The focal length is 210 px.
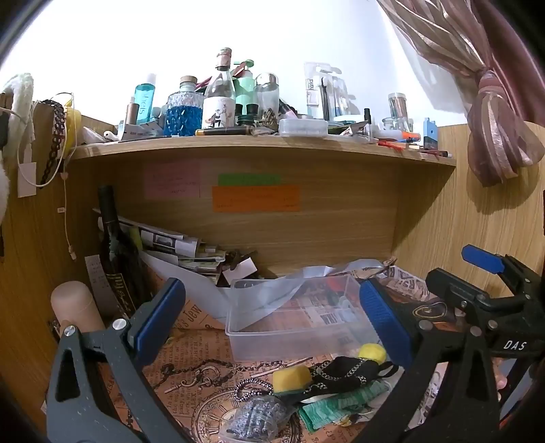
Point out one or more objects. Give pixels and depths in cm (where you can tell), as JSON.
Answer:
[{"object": "yellow sponge", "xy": [292, 378], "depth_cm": 16.8}, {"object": "curtain", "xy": [491, 112]}, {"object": "yellow ball", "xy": [373, 352], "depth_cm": 24.0}, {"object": "dark bottle", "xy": [114, 252], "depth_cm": 24.5}, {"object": "green cloth", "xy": [344, 404]}, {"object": "clear plastic box", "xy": [300, 317]}]

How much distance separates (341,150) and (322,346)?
0.297m

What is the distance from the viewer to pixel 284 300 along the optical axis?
0.451 meters

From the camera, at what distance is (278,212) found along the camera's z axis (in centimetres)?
50.2

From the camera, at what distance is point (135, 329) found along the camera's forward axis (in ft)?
0.200

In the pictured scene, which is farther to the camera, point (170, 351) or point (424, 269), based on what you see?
point (424, 269)

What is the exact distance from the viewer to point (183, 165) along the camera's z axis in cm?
43.9

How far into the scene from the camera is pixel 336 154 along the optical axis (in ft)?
1.110

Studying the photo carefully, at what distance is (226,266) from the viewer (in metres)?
0.435

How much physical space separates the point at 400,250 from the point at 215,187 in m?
0.540

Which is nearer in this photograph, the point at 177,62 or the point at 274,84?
the point at 274,84

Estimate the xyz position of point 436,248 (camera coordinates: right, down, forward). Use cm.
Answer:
(39.8, 6.7, 39.1)

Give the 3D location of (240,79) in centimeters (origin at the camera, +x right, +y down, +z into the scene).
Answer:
(-6.6, -28.7, 35.3)

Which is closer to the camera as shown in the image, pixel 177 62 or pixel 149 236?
pixel 149 236

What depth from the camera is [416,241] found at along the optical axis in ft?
1.540

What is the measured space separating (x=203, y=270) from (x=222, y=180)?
0.674ft

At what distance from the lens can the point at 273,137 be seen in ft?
0.834

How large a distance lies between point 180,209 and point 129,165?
17.6 cm
